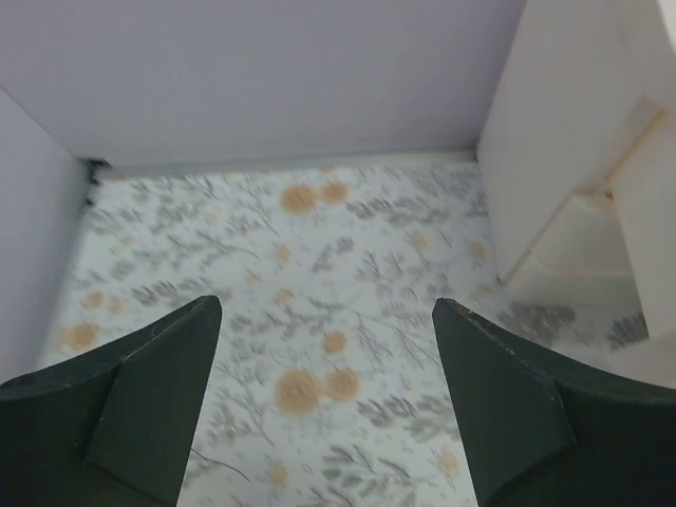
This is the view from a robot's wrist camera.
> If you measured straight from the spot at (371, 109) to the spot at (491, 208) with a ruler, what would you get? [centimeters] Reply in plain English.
Straight-line distance, the spot at (371, 109) to the spot at (491, 208): 16.2 cm.
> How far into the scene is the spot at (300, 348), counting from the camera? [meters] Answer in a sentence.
In this image, the depth of the spot at (300, 348) is roughly 0.392 m.
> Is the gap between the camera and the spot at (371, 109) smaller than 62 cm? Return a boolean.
True
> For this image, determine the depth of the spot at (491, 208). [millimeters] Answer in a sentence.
The distance from the camera to the spot at (491, 208) is 427 mm.
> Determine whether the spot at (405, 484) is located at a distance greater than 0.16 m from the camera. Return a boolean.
True
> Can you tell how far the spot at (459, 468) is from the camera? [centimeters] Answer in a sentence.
The spot at (459, 468) lies at roughly 33.3 cm from the camera.
